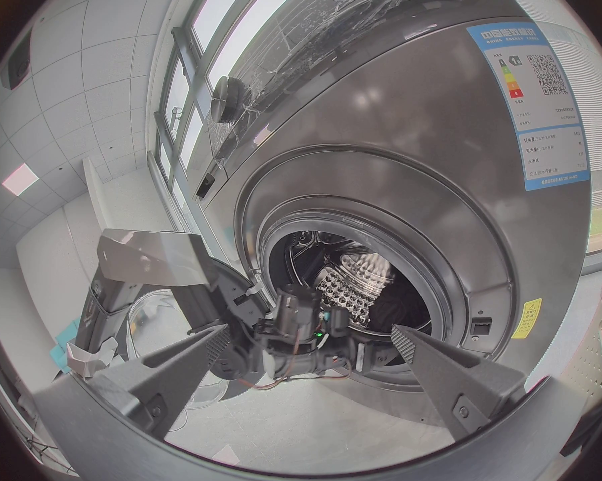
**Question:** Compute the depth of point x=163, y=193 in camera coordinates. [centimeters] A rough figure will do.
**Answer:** 271 centimeters or so.

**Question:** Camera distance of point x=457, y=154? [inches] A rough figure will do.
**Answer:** The camera is 3 inches from point x=457, y=154.

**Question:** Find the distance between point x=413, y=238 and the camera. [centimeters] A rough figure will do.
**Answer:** 14 centimeters or so.

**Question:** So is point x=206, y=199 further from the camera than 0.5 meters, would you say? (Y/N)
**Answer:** N.

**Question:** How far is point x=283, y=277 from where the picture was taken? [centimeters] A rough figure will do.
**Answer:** Looks like 36 centimeters.

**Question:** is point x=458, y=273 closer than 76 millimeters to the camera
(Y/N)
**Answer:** N.

